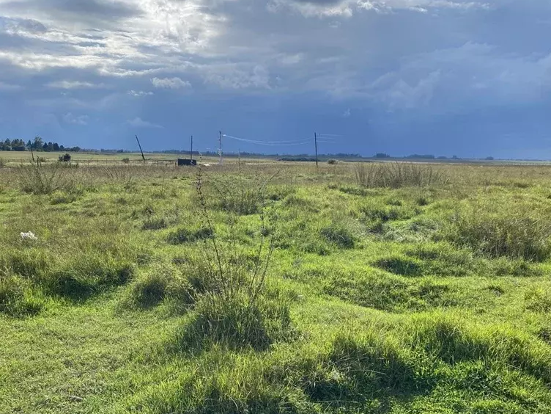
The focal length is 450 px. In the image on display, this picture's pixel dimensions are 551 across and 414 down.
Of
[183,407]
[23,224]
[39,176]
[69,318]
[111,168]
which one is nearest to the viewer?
[183,407]

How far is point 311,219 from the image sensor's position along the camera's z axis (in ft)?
34.3

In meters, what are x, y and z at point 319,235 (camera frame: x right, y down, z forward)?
(0.91, 0.59, 9.13)

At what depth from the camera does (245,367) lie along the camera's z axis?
3681mm

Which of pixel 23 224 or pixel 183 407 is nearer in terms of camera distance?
pixel 183 407

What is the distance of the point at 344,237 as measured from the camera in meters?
9.00

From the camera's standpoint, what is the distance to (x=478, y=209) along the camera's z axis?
10.3 metres

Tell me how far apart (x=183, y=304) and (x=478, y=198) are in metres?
10.5

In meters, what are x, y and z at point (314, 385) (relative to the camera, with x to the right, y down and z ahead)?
(0.33, 1.49, 3.65)

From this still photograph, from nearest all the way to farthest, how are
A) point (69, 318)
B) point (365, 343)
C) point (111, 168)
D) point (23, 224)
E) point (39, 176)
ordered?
1. point (365, 343)
2. point (69, 318)
3. point (23, 224)
4. point (39, 176)
5. point (111, 168)

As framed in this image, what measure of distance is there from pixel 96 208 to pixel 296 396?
34.1 feet

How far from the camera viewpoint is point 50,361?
4.22m

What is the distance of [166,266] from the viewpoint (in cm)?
636

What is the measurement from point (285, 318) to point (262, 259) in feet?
8.49

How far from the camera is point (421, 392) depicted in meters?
3.75

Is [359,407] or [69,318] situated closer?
[359,407]

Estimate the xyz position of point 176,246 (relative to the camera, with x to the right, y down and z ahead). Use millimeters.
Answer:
(-1829, 729, 8193)

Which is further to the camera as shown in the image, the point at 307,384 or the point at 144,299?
the point at 144,299

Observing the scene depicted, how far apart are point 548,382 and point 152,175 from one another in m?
24.0

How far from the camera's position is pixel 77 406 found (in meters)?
3.49

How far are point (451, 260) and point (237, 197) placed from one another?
674 cm

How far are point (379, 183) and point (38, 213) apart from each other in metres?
12.7

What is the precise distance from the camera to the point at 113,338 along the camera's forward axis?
4.76 meters
